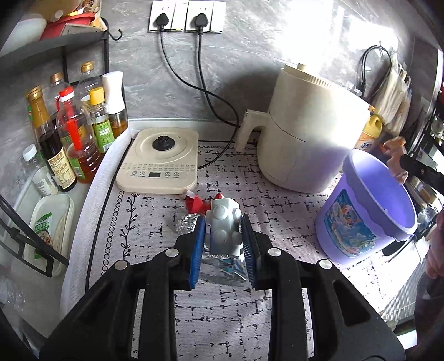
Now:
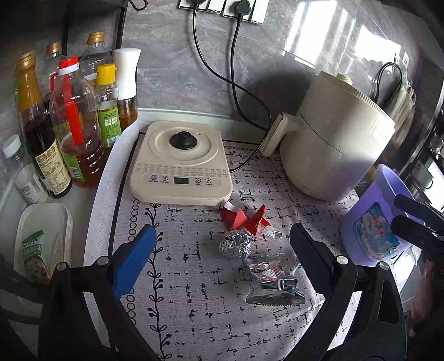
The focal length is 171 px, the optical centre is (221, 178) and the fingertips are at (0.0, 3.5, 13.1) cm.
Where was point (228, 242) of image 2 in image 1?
[181, 222]
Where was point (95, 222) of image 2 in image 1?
[88, 207]
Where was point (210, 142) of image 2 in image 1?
[186, 143]
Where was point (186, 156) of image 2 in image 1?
[162, 156]
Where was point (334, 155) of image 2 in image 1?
[297, 145]
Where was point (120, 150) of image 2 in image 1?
[113, 154]
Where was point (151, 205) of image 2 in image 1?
[132, 194]
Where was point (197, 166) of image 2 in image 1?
[170, 163]
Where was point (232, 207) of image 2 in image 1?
[193, 195]
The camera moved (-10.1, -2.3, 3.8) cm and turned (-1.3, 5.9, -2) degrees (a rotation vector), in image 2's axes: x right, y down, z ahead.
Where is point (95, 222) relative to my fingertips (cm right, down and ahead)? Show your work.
Match in image 1: (88, 207)
Lens distortion: too large to triangulate
Depth by eye ≈ 18.1 cm
Right of the camera ≈ -17.2 cm
Down from the camera ≈ 6.0 cm
From the fingertips = (right, down, depth) − fingertips = (-17.2, 6.0, 18.1) − (0.0, 3.5, 13.1) = (-17.2, 2.5, 5.0) cm
Between the fingers? no
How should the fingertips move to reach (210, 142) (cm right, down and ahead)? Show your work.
Match in image 1: (186, 143)
Lens distortion: small
Corrected for the turn = (186, 143) rotated by (1.3, -5.9, 2) degrees = (168, 136)
Disparity in x = 168 − 210 = -42 px
Pixels from centre = 168 − 221 = -53 px
Depth = (focal length × move right − pixels from centre × move ahead) ÷ disparity = (171 × (-10.1) − (-53) × 3.8) ÷ (-42) = (-1727.1 − (-201.4)) ÷ (-42) = -1525.7 ÷ (-42) = 36.3 cm
Right of the camera = (x − centre x) × depth ÷ focal length = (210 − 221) × 36.3 ÷ 171 = -2.3 cm
Down from the camera = (y − centre y) × depth ÷ focal length = (142 − 178) × 36.3 ÷ 171 = -7.6 cm
From the fingertips = (right, down, depth) − fingertips = (-2.3, -7.6, 36.3) − (0.0, 3.5, 13.1) = (-2.3, -11.1, 23.2) cm
Between the fingers? no
